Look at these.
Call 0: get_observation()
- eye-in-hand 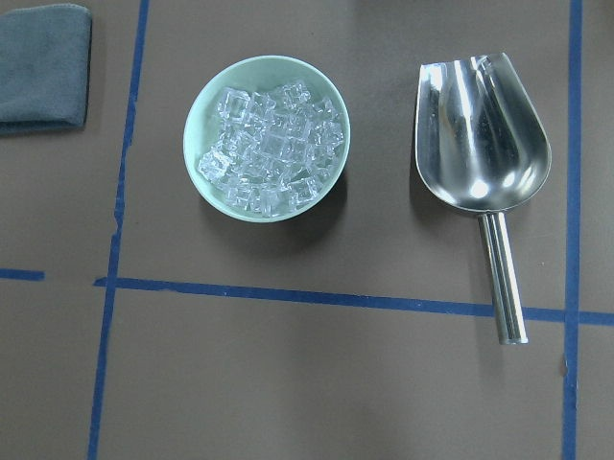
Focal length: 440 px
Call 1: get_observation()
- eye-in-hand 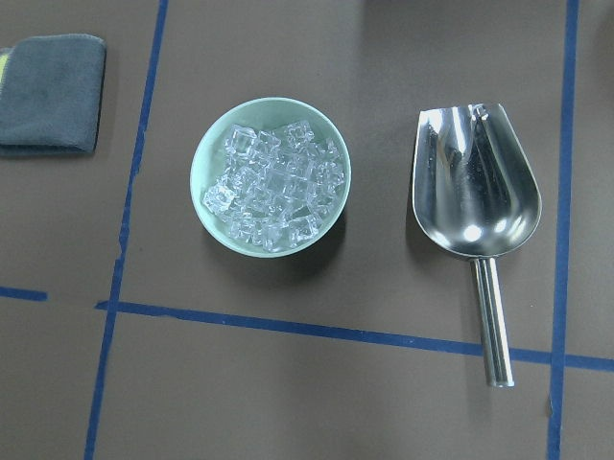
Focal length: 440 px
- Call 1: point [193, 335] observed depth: 41.3 cm
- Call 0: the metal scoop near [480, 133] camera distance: 35.6 cm
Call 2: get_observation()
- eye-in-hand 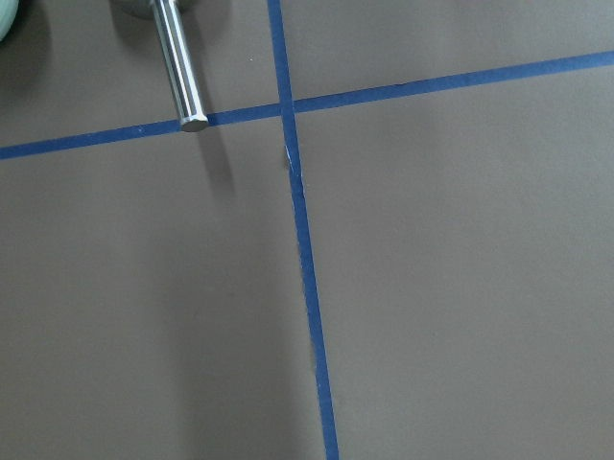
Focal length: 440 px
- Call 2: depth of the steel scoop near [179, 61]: 29.6 cm
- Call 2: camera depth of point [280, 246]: 34.2 cm
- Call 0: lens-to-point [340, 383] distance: 37.5 cm
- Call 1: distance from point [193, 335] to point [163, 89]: 24.8 cm
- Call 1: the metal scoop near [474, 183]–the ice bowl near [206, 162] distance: 22.9 cm
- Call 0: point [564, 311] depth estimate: 35.4 cm
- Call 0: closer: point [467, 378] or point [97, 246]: Point [467, 378]
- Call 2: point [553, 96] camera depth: 32.7 cm
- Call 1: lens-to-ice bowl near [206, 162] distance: 38.6 cm
